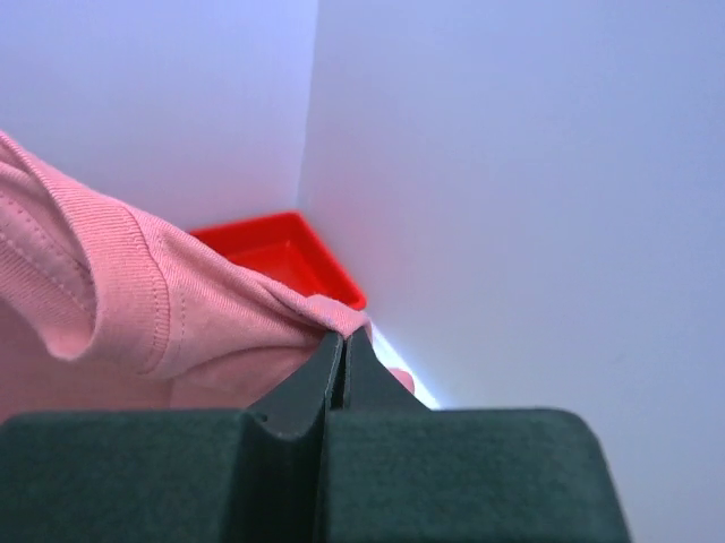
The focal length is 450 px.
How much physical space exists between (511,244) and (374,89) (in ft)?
1.051

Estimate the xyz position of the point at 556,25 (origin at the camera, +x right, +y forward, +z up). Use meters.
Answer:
(0.187, 0.429, 0.243)

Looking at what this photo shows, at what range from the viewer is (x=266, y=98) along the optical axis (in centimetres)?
76.7

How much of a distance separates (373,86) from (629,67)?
0.373 meters

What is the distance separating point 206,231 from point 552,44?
2.137ft

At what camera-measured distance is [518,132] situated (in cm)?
49.4

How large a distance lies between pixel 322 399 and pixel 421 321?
662 millimetres

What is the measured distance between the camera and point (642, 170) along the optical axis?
40.2 cm

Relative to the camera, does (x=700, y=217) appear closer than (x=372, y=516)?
No

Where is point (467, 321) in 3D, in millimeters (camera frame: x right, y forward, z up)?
(148, 649, -70)

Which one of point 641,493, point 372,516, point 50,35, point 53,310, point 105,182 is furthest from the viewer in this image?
point 105,182

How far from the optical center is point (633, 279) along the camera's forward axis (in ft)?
1.429

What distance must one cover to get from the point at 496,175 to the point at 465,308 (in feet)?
0.658

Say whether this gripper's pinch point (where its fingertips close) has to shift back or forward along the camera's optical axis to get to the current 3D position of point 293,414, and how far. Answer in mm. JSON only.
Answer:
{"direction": "back", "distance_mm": 73}

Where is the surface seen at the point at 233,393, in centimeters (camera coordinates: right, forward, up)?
(-4.6, 15.4, -4.1)

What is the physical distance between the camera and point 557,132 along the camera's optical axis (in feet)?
1.502

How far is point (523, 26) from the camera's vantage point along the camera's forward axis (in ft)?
1.495

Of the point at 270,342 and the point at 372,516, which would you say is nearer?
the point at 372,516

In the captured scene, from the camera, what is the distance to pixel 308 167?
0.904 m

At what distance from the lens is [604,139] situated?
42.3 centimetres

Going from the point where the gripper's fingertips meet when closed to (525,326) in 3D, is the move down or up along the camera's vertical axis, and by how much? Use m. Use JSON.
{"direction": "down", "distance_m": 0.047}

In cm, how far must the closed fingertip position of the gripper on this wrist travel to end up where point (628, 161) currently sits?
38.4

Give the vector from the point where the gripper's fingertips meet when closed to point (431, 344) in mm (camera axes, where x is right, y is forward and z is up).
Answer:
(114, 584, -97)

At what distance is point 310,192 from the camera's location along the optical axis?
92.4 cm

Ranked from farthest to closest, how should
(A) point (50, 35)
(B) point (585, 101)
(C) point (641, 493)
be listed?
(A) point (50, 35), (C) point (641, 493), (B) point (585, 101)

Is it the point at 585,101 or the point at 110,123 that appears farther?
the point at 110,123

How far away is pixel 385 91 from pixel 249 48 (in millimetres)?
231
